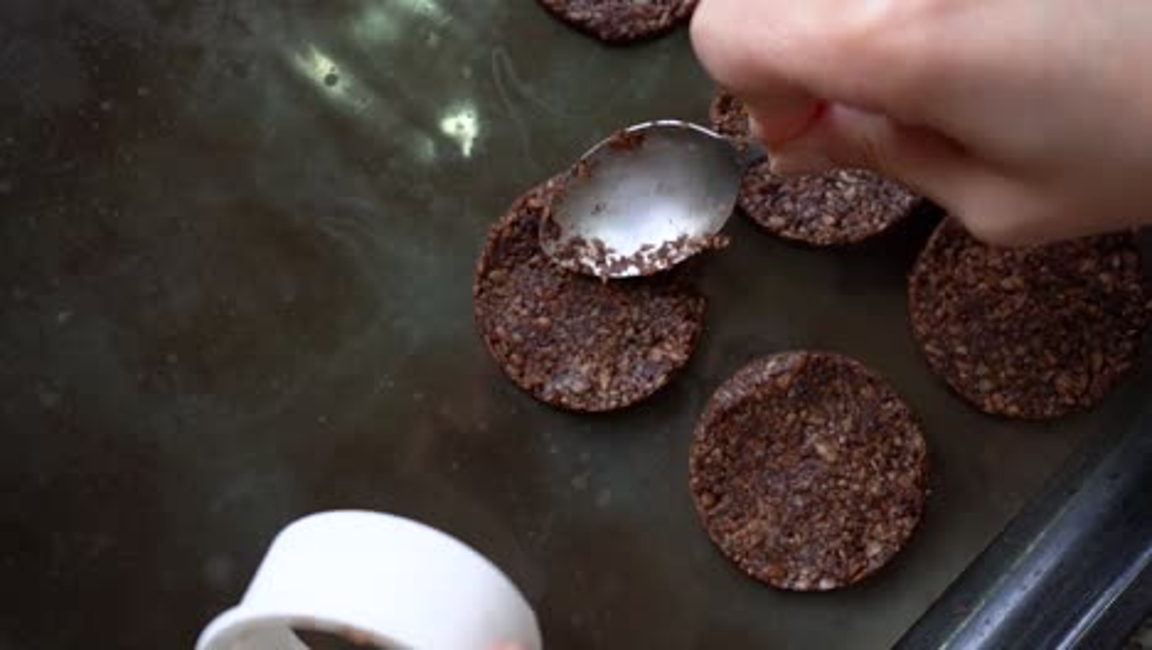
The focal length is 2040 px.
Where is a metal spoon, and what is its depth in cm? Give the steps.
Position in the image: (646, 200)
Opposite edges: (545, 249), (759, 146)
Apparent size = √((759 − 545)² + (249 − 146)²) = 237 px
Real size ≈ 5.5 cm
Distance from the camera = focal length × real size / apparent size = 2040 × 5.5 / 237 = 47.3 cm
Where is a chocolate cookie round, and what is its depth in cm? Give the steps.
Position in the image: (808, 471)
Opposite edges: (737, 373), (880, 567)
Apparent size = √((880 − 737)² + (567 − 373)²) = 241 px
Real size ≈ 5.5 cm
Distance from the camera = focal length × real size / apparent size = 2040 × 5.5 / 241 = 46.6 cm
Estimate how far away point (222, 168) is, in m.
0.492
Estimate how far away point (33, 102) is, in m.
0.493
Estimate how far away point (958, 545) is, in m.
0.467
